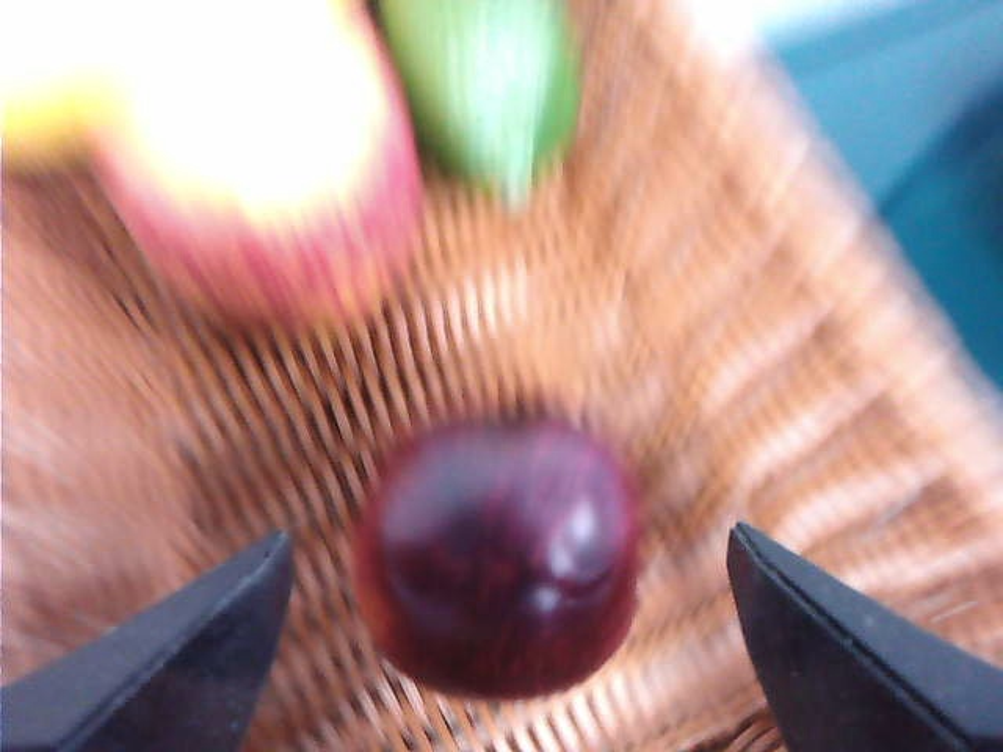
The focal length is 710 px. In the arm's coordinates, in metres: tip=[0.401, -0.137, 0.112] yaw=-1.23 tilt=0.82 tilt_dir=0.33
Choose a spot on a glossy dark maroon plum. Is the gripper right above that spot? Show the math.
Glossy dark maroon plum: pixel (496, 541)
Where the gripper would land: (518, 556)
Gap right in the picture ~ -0.004 m
Gap up in the picture ~ 0.003 m
Picture right, in the arm's axes = (cos(yaw), sin(yaw)) = (cos(-1.23), sin(-1.23)) = (0.334, -0.942)
Picture up, in the arm's axes = (-sin(yaw), cos(yaw)) = (0.942, 0.334)
Move = gap right * picture right + gap up * picture up = -0.004 * (0.334, -0.942) + 0.003 * (0.942, 0.334) = (0.001, 0.005) m
Target = tip + move = (0.401, -0.137) + (0.001, 0.005) = (0.402, -0.132) m
Distance to move = sqrt(0.001**2 + 0.005**2) = 0.005 m
Lined up (within 0.02 m)? 0.005 < 0.02, so yes
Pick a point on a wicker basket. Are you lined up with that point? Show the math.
Wicker basket: pixel (691, 298)
Where the gripper would land: (518, 556)
Gap right in the picture ~ 0.047 m
Gap up in the picture ~ 0.076 m
Picture right, in the arm's axes = (cos(yaw), sin(yaw)) = (cos(-1.23), sin(-1.23)) = (0.334, -0.942)
Picture up, in the arm's axes = (-sin(yaw), cos(yaw)) = (0.942, 0.334)
Move = gap right * picture right + gap up * picture up = 0.047 * (0.334, -0.942) + 0.076 * (0.942, 0.334) = (0.087, -0.019) m
Target = tip + move = (0.401, -0.137) + (0.087, -0.019) = (0.488, -0.156) m
Distance to move = sqrt(0.087**2 + (-0.019)**2) = 0.089 m
Lined up (within 0.02 m)? 0.089 >= 0.02, so no
